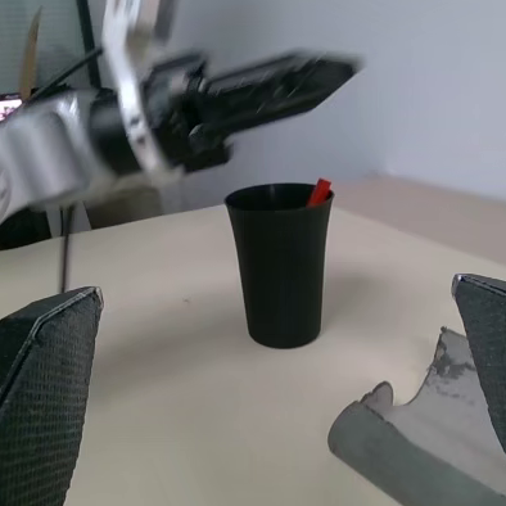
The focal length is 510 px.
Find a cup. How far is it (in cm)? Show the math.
Position in the image: (289, 303)
Endpoints: (239, 265), (324, 265)
Span in the image = 324 - 239 = 85 px
Physical span: about 6.6 cm
Depth = focal length * physical span / span in the image = 510 * 6.6 / 85 = 39.6 cm
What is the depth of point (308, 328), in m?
0.396
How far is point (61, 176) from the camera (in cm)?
28.0
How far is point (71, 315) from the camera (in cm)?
8.4
